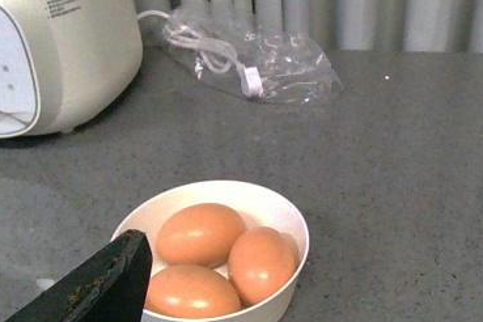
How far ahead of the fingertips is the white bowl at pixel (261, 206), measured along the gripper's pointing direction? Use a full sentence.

Along where the gripper points, the separation between its tips and the white bowl at pixel (261, 206) is 8.1 in.

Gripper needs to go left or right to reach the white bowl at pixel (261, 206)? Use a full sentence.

For alignment with the white bowl at pixel (261, 206), the direction of travel is left.

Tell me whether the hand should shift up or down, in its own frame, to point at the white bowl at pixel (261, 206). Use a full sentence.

In the tool frame, the vertical direction toward the white bowl at pixel (261, 206) is down.

